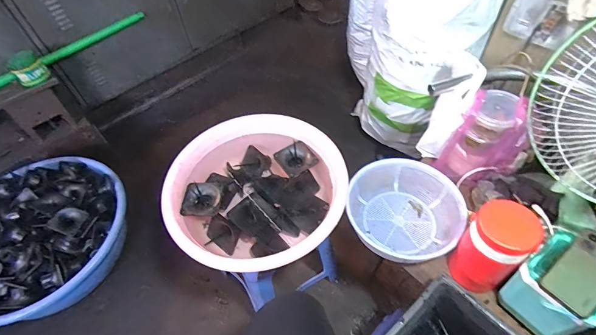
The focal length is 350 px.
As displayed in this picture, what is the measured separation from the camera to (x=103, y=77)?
1.652m

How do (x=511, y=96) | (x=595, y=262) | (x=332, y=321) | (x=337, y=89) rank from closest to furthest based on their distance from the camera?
1. (x=595, y=262)
2. (x=511, y=96)
3. (x=332, y=321)
4. (x=337, y=89)

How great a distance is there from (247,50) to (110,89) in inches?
30.08

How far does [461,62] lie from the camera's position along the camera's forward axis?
104.4 centimetres

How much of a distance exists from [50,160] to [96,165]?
184 mm

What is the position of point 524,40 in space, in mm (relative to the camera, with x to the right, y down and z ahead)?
(625, -351, 958)

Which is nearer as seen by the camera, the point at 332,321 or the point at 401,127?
the point at 332,321

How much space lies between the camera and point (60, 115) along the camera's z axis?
142.3 centimetres

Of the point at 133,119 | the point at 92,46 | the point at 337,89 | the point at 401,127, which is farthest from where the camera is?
the point at 337,89

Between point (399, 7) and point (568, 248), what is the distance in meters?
0.747

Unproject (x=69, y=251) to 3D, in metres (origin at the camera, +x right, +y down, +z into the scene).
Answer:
(-0.788, 0.288, 1.186)

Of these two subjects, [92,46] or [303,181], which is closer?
[303,181]

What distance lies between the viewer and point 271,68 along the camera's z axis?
1.991 m

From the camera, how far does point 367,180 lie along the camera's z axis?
90.0 cm

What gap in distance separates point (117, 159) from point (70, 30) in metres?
0.688

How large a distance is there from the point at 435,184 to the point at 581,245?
12.53 inches

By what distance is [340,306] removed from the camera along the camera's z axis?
1169 mm

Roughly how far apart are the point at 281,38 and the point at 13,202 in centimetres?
148.8

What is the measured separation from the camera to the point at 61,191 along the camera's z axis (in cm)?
122.7

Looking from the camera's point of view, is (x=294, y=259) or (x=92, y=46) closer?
(x=294, y=259)

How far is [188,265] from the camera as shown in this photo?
1273 mm

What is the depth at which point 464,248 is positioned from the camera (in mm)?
730

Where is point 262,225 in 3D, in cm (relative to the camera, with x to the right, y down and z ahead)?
(-8.2, 13.6, 81.4)
